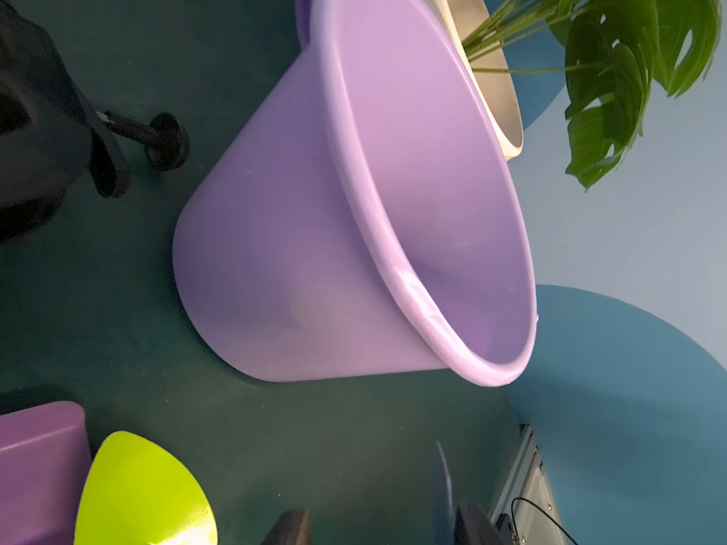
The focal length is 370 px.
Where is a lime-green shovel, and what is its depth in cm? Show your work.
Position in the image: (146, 534)
Opposite edges: (77, 518), (213, 518)
Size in pixels = 213 − 77 = 136 px
Actual size ≈ 6.7 cm
Depth = focal length × actual size / size in pixels = 370 × 6.7 / 136 = 18.2 cm
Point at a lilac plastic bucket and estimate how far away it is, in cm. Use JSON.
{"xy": [352, 250], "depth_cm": 13.3}
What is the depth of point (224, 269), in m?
0.194
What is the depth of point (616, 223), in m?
0.560
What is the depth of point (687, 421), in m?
0.578
